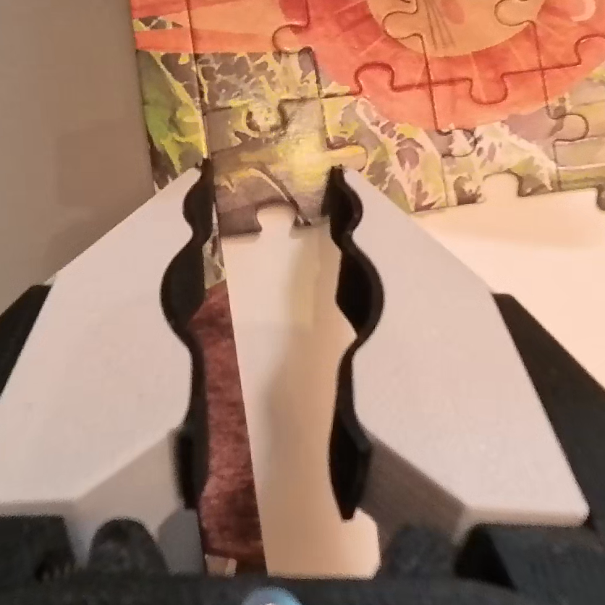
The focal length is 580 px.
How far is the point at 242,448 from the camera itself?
0.161m

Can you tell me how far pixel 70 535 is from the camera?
0.066m

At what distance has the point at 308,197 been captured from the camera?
0.513 feet

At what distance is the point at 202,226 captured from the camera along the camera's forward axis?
12.5 centimetres

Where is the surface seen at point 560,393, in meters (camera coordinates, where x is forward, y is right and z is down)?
(0.080, 0.033, 0.011)

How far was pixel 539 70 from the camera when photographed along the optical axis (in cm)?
15.8

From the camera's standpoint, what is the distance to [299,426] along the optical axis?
0.531ft

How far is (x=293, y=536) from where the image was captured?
16.4cm

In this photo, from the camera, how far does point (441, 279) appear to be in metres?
0.097

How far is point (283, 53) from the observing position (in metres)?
0.152

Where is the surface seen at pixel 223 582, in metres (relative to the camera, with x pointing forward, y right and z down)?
(0.057, -0.007, 0.025)
